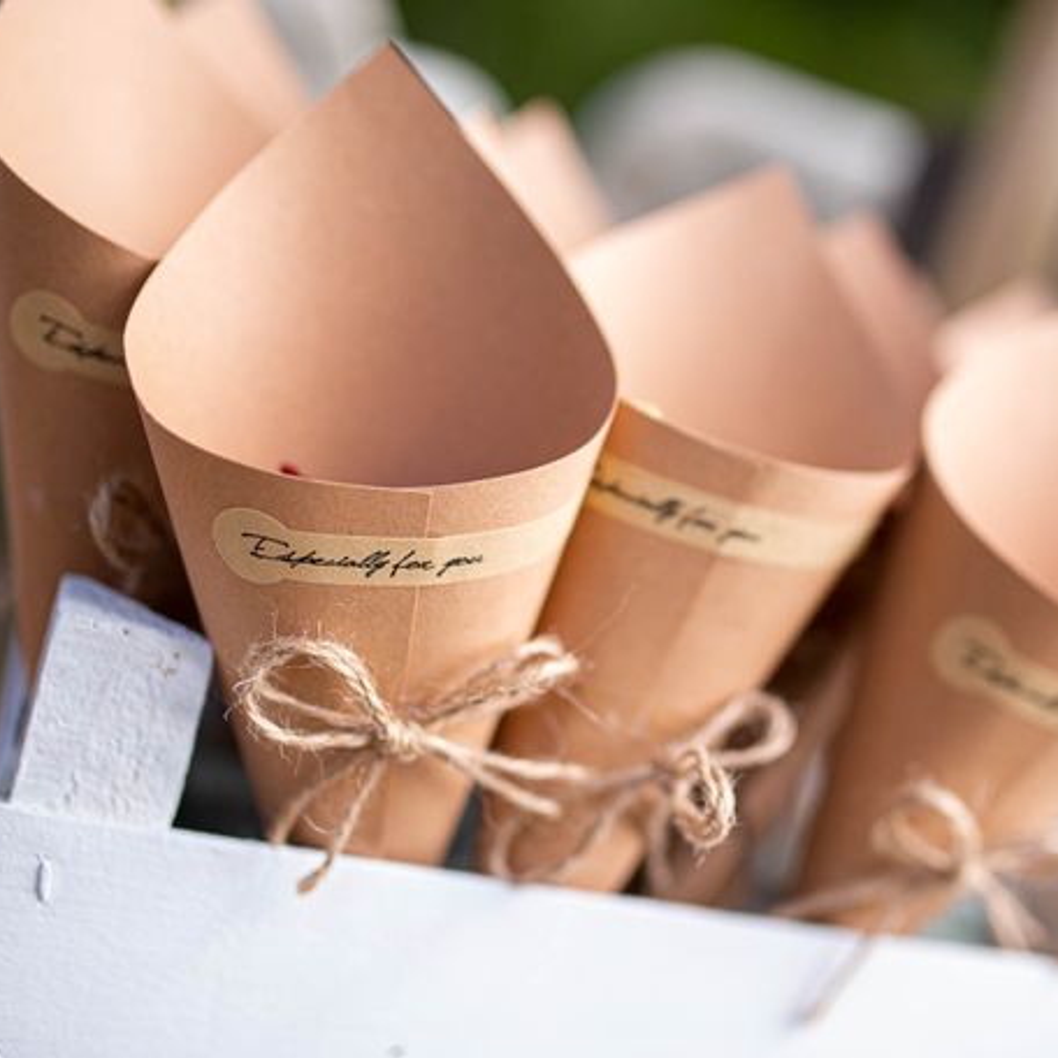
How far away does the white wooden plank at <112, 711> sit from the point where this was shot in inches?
Roughly 17.0 inches from the viewpoint.
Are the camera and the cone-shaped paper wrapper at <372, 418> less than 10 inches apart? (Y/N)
N
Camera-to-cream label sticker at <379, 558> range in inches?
I'd say 16.5 inches.
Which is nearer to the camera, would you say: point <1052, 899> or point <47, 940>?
It's point <47, 940>.
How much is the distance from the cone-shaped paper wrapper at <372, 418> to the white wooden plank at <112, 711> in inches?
My estimate is 2.9 inches.
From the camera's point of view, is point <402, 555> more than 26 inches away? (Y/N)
N
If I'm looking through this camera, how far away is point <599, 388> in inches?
Roughly 17.4 inches.
